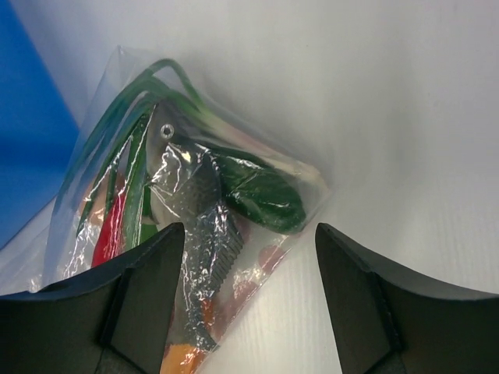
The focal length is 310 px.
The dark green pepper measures 0.042 m across.
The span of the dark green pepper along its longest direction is 0.073 m.
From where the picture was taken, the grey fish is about 0.225 m away.
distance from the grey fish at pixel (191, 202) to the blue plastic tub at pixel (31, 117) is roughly 0.191 m
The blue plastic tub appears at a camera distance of 0.285 m.
